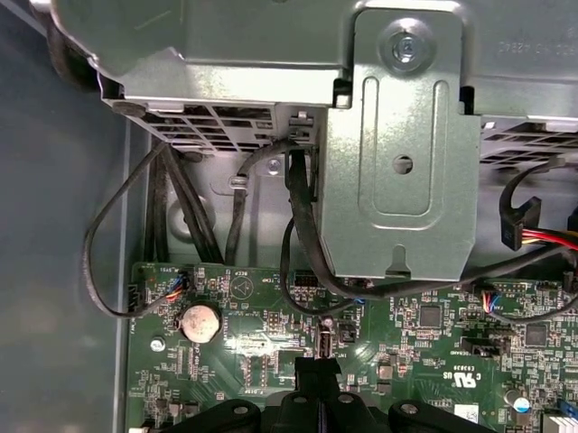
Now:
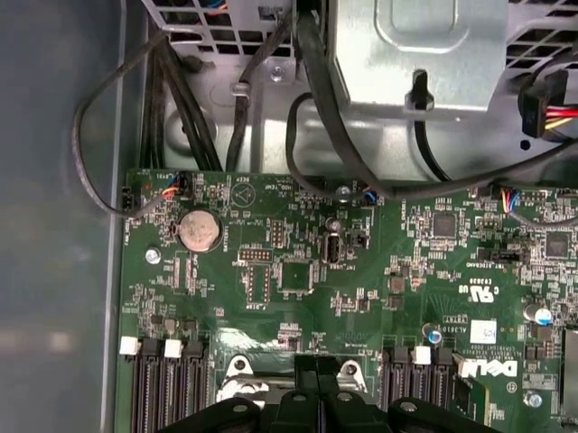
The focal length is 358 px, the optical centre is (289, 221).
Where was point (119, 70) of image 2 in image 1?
[125, 185]
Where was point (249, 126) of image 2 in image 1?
[247, 214]
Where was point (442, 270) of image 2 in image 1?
[427, 357]
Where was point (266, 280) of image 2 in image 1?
[264, 367]
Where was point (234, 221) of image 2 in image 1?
[233, 312]
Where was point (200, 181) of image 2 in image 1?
[201, 275]
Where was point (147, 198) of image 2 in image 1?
[152, 292]
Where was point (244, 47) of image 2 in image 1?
[241, 149]
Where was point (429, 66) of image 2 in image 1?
[407, 242]
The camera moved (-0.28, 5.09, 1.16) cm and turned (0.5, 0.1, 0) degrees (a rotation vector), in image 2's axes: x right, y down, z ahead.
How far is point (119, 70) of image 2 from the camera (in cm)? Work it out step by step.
Match in image 1: (125, 185)
Lens distortion: small
With the camera's turn undone = (125, 185) rotated by (-0.5, -0.1, 0) degrees = (124, 188)
Parallax in y = 188 − 70 = 118 px
Pixels from centre = 188 − 221 = -33 px
Depth = (focal length × move down − pixels from centre × move ahead) / parallax = (358 × 5.09 − (-33) × 1.16) / 118 = (1822.22 − (-38.28)) / 118 = 1860.5 / 118 = 15.8 cm
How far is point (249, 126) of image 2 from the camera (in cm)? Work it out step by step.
Match in image 1: (247, 214)
Lens distortion: small
With the camera's turn undone = (247, 214) rotated by (-0.5, -0.1, 0) degrees = (246, 217)
Parallax in y = 217 − 126 = 91 px
Pixels from centre = 217 − 221 = -4 px
Depth = (focal length × move down − pixels from centre × move ahead) / parallax = (358 × 5.09 − (-4) × 1.16) / 91 = (1822.22 − (-4.64)) / 91 = 1826.86 / 91 = 20.1 cm
